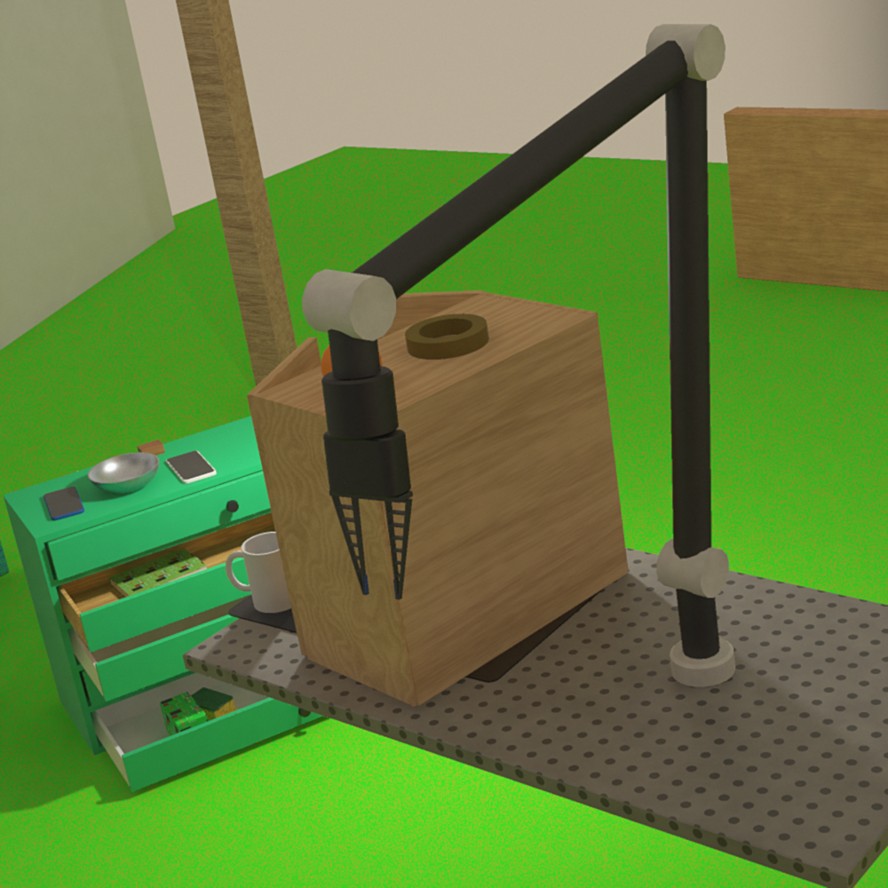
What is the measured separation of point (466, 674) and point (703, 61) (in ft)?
2.90

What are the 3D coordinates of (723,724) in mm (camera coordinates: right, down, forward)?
(351, 352, 2114)

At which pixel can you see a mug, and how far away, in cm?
(262, 573), 253.9 cm

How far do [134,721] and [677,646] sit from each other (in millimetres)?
1796

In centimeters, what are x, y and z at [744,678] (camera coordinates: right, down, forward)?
(39.3, 30.7, 220.3)

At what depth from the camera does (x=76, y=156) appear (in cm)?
691.8

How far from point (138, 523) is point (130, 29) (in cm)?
436.9

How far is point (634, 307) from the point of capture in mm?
5753

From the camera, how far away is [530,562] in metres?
2.36

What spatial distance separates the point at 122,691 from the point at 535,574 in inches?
52.15

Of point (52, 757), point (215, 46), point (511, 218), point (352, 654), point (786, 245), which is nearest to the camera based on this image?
point (352, 654)

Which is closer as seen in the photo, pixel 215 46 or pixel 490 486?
pixel 490 486

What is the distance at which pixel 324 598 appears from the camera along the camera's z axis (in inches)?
91.39

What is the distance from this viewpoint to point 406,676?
2243mm

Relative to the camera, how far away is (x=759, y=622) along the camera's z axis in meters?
2.33

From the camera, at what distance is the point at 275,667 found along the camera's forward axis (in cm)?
241.6

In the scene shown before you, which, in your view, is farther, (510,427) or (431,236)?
(510,427)

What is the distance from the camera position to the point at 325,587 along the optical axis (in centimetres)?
230.8
